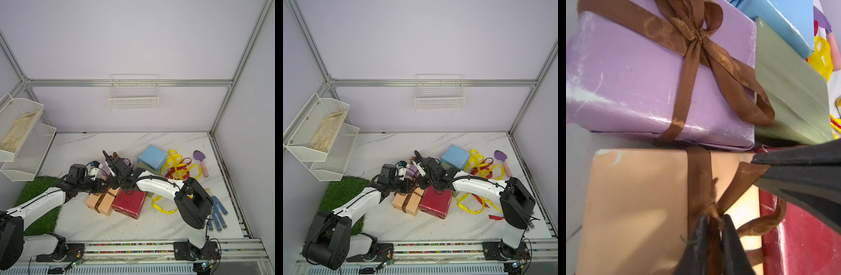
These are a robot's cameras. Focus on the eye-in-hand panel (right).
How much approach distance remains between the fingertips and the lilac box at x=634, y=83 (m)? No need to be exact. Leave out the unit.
0.03

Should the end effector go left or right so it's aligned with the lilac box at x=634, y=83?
left

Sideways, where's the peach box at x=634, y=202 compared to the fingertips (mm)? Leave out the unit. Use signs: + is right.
-50

